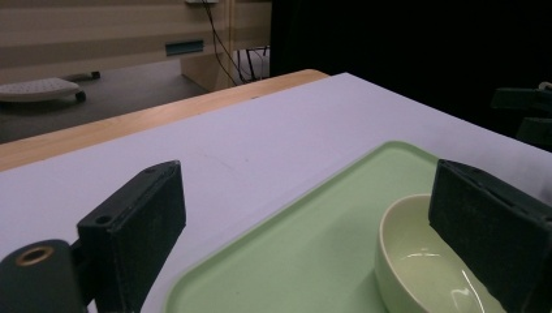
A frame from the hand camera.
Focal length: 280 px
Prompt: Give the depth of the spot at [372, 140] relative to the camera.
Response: Seen from the camera, the spot at [372, 140] lies at a depth of 43.3 centimetres.

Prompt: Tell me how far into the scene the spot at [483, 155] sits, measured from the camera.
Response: The depth of the spot at [483, 155] is 42.9 centimetres.

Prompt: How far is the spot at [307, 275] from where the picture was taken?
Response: The spot at [307, 275] has a depth from the camera of 23.6 centimetres.

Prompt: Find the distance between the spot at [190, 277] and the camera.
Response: From where the picture was taken, the spot at [190, 277] is about 21.7 centimetres away.

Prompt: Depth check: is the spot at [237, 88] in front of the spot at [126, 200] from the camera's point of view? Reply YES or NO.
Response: NO

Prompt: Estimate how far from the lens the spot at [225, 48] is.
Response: The spot at [225, 48] sits 159.5 centimetres from the camera.

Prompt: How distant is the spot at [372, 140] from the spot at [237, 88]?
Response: Measured point to point, the spot at [237, 88] and the spot at [372, 140] are 29.1 centimetres apart.

